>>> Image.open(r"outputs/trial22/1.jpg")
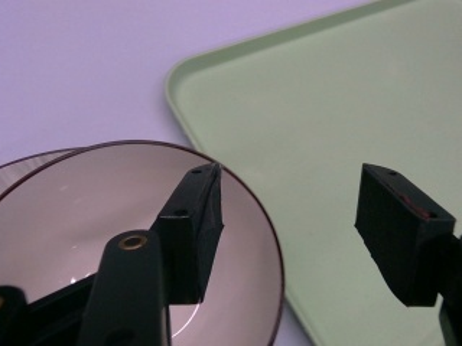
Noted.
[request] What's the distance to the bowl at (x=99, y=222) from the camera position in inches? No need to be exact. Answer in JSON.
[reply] {"answer_in": 6}
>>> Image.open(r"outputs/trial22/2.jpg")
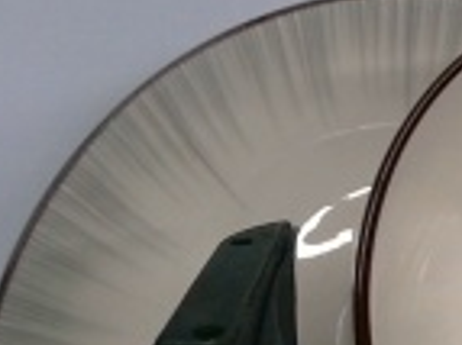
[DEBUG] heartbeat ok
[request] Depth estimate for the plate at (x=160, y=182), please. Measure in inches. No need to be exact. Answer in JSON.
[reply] {"answer_in": 6}
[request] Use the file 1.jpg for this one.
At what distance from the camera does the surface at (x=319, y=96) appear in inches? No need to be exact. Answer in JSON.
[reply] {"answer_in": 10}
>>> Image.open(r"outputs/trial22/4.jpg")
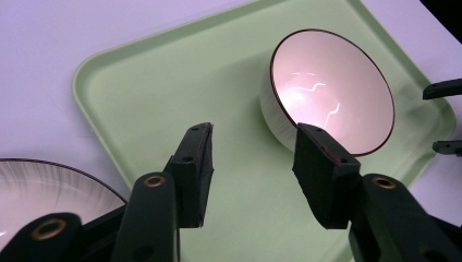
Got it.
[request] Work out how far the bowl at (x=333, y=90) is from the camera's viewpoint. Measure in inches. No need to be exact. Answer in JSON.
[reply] {"answer_in": 9}
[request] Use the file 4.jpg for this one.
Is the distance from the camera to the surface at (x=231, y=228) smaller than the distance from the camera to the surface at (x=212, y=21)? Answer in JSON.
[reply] {"answer": true}
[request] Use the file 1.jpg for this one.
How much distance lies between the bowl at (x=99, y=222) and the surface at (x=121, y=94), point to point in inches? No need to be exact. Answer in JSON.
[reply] {"answer_in": 4}
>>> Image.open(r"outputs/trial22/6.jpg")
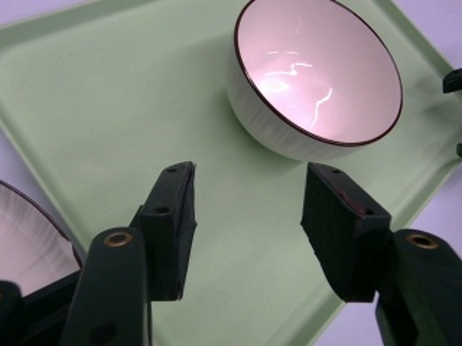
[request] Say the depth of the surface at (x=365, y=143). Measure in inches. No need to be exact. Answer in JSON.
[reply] {"answer_in": 7}
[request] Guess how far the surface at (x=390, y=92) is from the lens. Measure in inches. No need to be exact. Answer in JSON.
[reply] {"answer_in": 8}
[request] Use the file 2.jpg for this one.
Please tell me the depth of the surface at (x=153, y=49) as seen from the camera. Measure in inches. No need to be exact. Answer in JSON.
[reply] {"answer_in": 8}
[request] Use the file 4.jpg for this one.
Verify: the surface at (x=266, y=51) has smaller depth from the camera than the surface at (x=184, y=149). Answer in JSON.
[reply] {"answer": false}
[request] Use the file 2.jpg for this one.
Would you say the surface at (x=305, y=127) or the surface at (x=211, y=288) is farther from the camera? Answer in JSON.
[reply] {"answer": "surface at (x=305, y=127)"}
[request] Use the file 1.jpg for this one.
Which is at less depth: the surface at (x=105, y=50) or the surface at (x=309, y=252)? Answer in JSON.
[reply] {"answer": "surface at (x=309, y=252)"}
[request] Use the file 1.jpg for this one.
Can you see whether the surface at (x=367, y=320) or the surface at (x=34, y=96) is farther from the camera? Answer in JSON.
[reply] {"answer": "surface at (x=34, y=96)"}
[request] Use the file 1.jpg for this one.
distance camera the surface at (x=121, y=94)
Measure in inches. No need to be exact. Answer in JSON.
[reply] {"answer_in": 9}
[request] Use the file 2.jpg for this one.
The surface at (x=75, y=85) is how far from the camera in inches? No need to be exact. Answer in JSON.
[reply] {"answer_in": 7}
